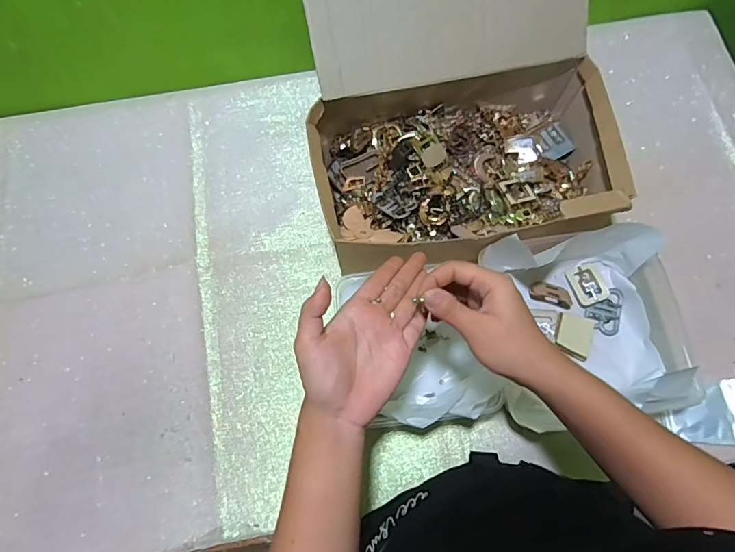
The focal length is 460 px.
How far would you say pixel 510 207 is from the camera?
0.543m

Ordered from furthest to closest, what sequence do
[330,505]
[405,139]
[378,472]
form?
[405,139]
[378,472]
[330,505]

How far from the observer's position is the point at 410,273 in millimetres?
393

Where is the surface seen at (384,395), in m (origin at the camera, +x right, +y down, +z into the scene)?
(0.013, 0.092, 0.353)

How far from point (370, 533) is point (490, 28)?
0.544m

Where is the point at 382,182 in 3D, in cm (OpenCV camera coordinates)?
(1.9, -11.7, 57.7)

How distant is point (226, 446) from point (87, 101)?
0.538m

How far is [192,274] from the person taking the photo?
0.583m

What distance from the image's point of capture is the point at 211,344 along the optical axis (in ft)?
1.816

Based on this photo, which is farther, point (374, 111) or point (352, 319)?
point (374, 111)

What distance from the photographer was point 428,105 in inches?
23.06

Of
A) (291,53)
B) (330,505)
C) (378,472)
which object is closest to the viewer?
(330,505)

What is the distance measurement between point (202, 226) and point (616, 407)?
50.9cm

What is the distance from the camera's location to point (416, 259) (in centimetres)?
40.4

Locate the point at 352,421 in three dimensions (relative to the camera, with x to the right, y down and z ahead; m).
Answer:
(-0.011, 0.107, 0.337)

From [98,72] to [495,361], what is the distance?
0.653 metres

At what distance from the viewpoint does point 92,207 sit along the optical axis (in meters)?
0.621

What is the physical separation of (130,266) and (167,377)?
0.155m

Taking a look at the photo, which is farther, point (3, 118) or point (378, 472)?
point (3, 118)

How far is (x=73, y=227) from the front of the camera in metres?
0.609

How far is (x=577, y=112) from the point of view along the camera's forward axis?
0.585 metres

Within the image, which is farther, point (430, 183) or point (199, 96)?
point (199, 96)

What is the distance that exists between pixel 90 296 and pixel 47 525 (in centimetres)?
25.5
